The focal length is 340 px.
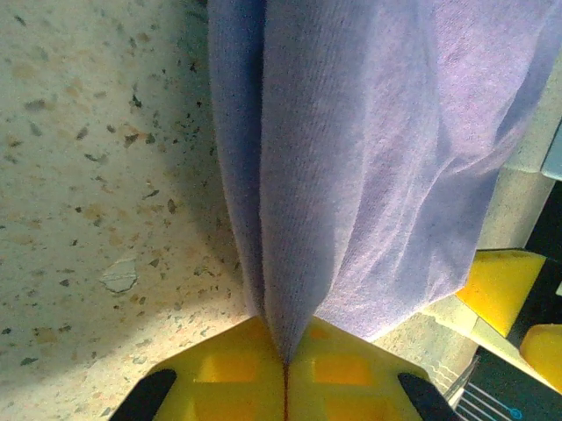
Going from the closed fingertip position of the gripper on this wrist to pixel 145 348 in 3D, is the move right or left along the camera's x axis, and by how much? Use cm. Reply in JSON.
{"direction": "left", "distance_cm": 3.8}

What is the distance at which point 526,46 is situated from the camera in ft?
0.502

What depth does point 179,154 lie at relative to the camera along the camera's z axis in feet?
0.256

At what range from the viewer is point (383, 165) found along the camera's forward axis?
0.117 m

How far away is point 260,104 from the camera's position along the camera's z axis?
0.075 metres

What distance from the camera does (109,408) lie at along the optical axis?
90 millimetres

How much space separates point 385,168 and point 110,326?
0.095m

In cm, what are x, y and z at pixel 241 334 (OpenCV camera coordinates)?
(-0.9, 2.8, 7.7)

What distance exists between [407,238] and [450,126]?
2.04 inches

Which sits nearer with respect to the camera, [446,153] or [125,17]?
[125,17]

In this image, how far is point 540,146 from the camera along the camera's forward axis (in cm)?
35.0

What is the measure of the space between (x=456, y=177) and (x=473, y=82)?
4.5 centimetres

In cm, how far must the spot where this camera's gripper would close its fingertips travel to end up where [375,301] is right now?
7.0

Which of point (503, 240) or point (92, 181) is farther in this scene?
point (503, 240)

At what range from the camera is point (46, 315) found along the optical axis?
0.070 m

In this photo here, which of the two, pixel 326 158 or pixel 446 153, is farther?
pixel 446 153

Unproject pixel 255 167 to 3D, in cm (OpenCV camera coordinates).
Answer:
(-0.6, -1.0, 7.9)

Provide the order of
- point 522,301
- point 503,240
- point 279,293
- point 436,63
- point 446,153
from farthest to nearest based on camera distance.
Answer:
point 503,240, point 522,301, point 446,153, point 436,63, point 279,293

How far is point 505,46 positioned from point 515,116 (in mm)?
48

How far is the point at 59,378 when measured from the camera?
0.077 m

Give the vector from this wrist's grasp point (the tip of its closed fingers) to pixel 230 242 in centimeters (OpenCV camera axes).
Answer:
(-1.6, -2.5, 0.6)

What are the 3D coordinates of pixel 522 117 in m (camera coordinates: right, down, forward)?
(0.130, -0.050, 0.182)

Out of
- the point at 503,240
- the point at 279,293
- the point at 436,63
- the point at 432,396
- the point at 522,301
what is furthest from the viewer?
the point at 503,240

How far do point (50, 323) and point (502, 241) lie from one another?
0.448 metres

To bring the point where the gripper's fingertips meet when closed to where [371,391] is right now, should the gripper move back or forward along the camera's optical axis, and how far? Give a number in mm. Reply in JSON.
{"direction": "back", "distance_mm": 36}

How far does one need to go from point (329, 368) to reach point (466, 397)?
0.789 metres

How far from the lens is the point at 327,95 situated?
0.069 meters
